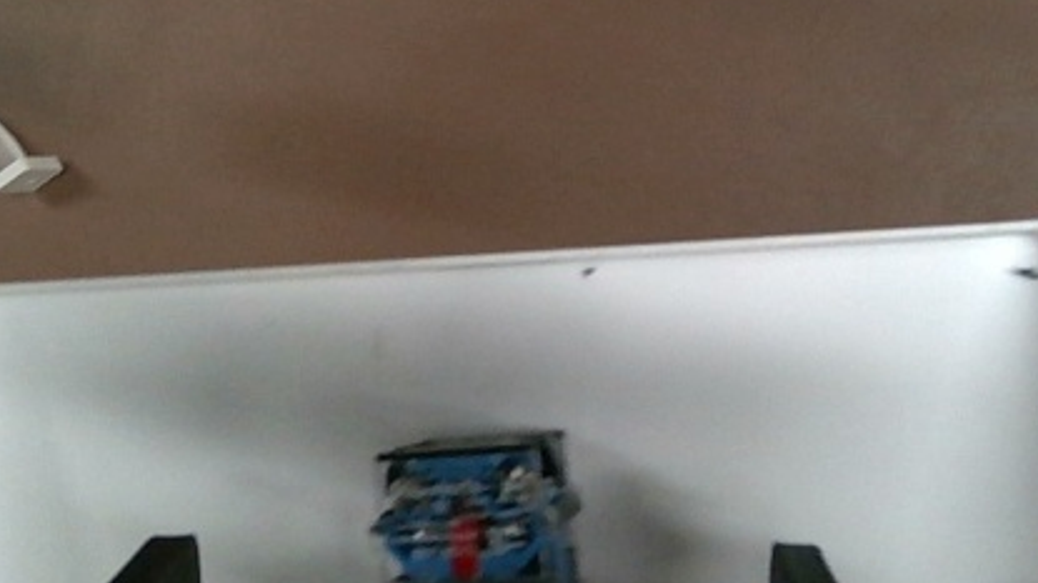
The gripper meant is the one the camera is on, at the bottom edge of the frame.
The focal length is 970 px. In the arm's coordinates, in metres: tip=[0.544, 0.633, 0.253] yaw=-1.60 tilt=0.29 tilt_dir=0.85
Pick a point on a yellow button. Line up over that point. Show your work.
Yellow button: pixel (476, 566)
Spot straight below the gripper: (517, 536)
Error right in the picture ≈ -0.008 m
Error up in the picture ≈ -0.005 m
Picture right, in the arm's axes = (cos(yaw), sin(yaw)) = (cos(-1.60), sin(-1.60)) = (-0.029, -1.000)
Picture up, in the arm's axes = (-sin(yaw), cos(yaw)) = (1.000, -0.029)
Move = error right * picture right + error up * picture up = -0.008 * (-0.029, -1.000) + (-0.005) * (1.000, -0.029) = (-0.005, 0.008) m
New position = tip + move = (0.544, 0.633) + (-0.005, 0.008) = (0.539, 0.641) m
Length of the move = sqrt((-0.005)^2 + 0.008^2) = 0.009 m
Already lined up (within 0.02 m)? 0.009 < 0.02, so yes
